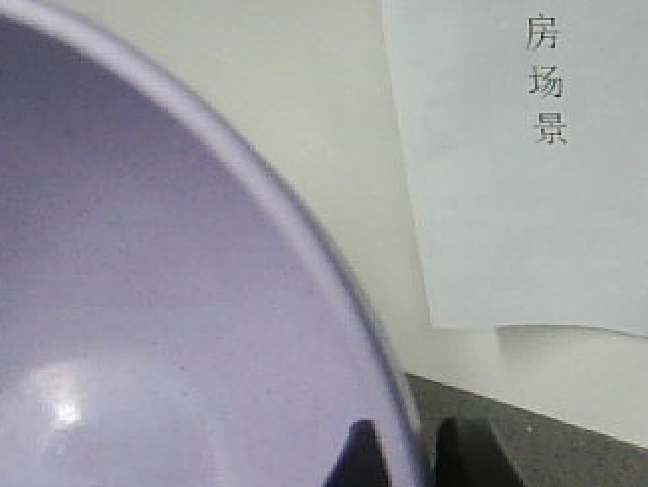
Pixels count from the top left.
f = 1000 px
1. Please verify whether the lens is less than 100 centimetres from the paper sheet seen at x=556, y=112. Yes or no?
Yes.
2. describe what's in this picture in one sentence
a close-up of a pale purple bowl gripped at its rim by dark gripper fingers, with a white sheet of paper printed with chinese characters on the pale surface behind it.
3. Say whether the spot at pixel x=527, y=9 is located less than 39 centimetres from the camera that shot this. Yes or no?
No.
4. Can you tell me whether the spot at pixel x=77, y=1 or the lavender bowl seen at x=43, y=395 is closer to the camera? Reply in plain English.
The spot at pixel x=77, y=1 and the lavender bowl seen at x=43, y=395 differ in depth, and the closer of them is the lavender bowl seen at x=43, y=395.
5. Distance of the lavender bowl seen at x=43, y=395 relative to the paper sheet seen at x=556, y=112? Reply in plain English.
The lavender bowl seen at x=43, y=395 lies at a distance from the paper sheet seen at x=556, y=112 of about 51.6 centimetres.
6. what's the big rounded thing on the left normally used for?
it's normally used for holding or serving food.
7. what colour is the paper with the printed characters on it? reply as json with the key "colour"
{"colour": "white"}
